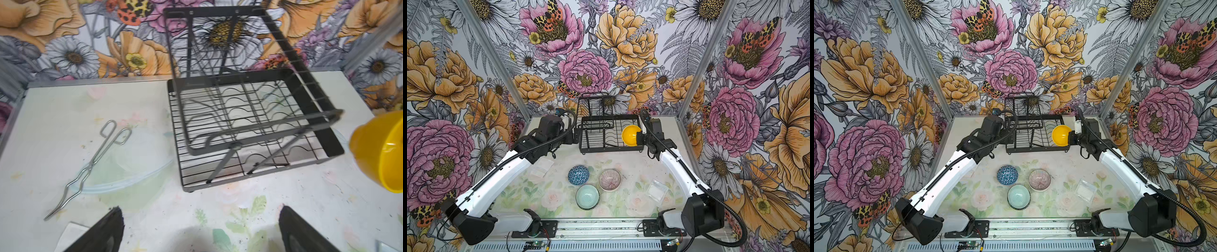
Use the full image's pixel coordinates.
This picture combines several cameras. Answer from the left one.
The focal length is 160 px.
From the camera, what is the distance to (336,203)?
0.40 metres

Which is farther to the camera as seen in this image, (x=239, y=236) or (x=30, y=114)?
(x=30, y=114)

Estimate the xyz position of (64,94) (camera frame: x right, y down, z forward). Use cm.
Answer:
(-40.6, -8.8, 47.6)

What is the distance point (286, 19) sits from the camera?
0.48 meters

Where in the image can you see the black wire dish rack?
[330, 126]

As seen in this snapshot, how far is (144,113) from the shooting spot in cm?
47.1

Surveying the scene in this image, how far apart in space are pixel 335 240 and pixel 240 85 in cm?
44.0

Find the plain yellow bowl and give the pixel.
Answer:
(389, 151)

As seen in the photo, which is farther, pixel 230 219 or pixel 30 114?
pixel 30 114

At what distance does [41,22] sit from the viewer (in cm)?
38.4

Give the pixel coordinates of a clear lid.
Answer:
(127,171)

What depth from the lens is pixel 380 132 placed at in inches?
8.02

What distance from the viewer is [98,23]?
0.41 meters

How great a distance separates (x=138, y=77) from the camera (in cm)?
55.0

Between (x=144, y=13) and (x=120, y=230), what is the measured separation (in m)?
0.46

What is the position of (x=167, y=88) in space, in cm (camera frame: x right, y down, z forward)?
(-11.3, -11.3, 52.1)

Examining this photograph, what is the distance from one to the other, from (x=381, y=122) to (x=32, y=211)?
2.062 ft

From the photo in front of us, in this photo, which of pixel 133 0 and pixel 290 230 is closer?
pixel 290 230

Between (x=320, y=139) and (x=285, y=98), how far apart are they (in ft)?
0.49

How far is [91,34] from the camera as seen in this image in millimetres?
424
